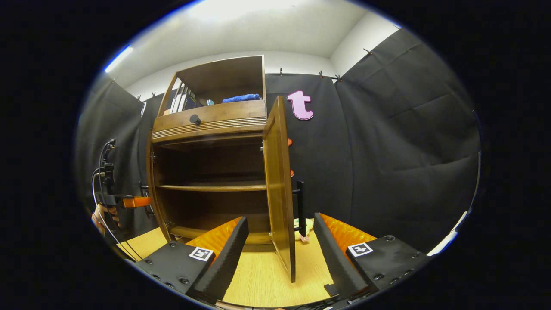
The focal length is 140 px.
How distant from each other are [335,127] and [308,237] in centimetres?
94.0

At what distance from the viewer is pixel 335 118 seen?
1048 mm

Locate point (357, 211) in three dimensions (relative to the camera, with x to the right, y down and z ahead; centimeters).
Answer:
(64.3, 47.6, 88.8)

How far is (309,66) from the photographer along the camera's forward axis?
67.99 inches

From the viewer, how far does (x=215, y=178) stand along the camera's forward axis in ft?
2.664

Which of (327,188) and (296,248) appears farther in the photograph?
(327,188)

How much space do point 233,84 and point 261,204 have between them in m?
1.011

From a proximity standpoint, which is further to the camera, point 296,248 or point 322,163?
point 322,163

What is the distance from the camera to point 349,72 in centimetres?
93.0

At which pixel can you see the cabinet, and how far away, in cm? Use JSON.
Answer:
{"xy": [211, 120], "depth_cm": 50.9}

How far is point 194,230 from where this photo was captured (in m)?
0.511

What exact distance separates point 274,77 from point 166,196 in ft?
4.446

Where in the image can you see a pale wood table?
(258, 280)

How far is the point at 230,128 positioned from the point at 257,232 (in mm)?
573

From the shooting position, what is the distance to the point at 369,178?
825 mm

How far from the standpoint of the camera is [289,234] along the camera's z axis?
8.78 inches

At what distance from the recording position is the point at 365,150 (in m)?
0.878

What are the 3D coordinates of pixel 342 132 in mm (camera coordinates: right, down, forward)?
(547, -240, 1031)

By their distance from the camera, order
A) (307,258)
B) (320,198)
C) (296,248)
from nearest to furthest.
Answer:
(307,258) < (296,248) < (320,198)
